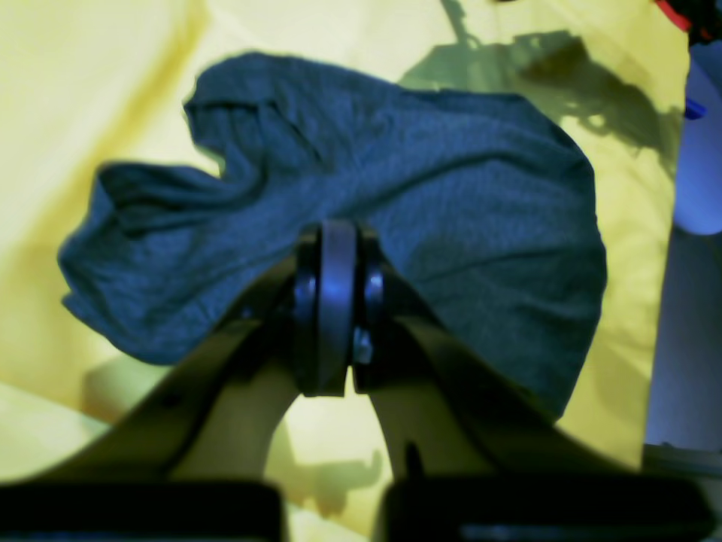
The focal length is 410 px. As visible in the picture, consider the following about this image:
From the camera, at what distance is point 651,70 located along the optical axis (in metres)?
0.408

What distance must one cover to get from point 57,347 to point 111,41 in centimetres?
14.8

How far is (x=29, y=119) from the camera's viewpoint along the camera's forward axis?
171mm

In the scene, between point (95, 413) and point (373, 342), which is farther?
point (95, 413)

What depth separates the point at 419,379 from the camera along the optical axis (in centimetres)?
7.7

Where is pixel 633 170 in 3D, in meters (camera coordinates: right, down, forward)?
(0.229, -0.085, 0.362)

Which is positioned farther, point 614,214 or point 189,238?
point 614,214

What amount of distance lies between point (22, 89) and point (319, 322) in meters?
0.186

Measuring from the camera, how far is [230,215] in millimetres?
198

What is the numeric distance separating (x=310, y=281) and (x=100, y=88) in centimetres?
16.9

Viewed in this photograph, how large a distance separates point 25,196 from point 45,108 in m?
0.042

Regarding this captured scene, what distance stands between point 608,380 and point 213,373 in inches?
11.88

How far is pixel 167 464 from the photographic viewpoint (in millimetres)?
50

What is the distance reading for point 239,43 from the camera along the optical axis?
0.234 metres

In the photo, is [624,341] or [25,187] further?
[624,341]

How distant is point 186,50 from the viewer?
0.698ft

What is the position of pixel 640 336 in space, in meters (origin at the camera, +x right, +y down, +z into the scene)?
(0.205, 0.048, 0.316)

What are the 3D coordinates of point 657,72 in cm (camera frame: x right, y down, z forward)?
(28.4, -19.0, 41.3)

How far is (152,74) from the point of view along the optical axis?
0.199 m

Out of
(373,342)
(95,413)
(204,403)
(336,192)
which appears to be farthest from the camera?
(336,192)

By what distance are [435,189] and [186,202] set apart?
0.135 meters

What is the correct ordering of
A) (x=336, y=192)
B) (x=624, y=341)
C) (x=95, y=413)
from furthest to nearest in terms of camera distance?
(x=624, y=341)
(x=336, y=192)
(x=95, y=413)

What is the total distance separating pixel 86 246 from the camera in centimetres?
16.9
